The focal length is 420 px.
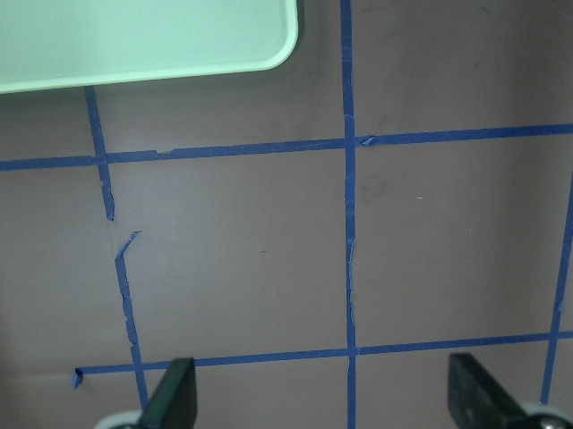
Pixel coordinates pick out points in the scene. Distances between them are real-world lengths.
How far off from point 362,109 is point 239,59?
0.124 m

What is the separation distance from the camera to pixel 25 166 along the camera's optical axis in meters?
0.402

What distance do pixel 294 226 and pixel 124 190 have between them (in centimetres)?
17.4

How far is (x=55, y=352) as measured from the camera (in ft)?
1.514

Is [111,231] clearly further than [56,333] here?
No

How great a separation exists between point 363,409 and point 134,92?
1.427ft

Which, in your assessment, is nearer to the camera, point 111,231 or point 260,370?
point 111,231

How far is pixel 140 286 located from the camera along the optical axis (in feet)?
1.453

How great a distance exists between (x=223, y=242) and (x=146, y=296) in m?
0.104

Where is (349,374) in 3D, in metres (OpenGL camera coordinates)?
(0.072, -0.186, -0.485)

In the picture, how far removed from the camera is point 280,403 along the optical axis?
1.618 feet

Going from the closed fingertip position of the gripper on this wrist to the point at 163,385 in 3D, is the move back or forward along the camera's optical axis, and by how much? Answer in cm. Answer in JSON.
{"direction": "back", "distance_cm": 3.6}

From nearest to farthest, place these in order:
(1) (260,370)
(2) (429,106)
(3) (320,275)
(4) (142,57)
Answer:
(4) (142,57) < (2) (429,106) < (3) (320,275) < (1) (260,370)

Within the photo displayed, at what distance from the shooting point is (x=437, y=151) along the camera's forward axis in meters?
0.414

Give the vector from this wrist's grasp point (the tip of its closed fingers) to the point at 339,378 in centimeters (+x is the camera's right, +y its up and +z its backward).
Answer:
(4.9, -13.3, -32.6)

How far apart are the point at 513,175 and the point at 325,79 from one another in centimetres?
21.7

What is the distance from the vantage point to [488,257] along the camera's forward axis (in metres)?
0.450

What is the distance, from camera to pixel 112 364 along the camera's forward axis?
18.45 inches

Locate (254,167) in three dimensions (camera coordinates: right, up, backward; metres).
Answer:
(-0.033, 0.048, -0.411)

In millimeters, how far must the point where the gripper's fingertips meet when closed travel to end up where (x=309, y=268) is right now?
285

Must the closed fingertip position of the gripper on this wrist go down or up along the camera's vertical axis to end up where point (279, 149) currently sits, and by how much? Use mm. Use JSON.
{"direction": "up", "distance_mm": 123}

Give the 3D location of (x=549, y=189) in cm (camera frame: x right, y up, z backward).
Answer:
(27.2, 2.7, -43.0)

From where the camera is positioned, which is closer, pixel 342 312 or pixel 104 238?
pixel 104 238

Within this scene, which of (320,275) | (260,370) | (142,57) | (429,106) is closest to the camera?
(142,57)

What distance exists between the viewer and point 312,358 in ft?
1.565

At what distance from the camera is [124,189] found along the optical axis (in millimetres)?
412

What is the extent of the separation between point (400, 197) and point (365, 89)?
0.375 ft
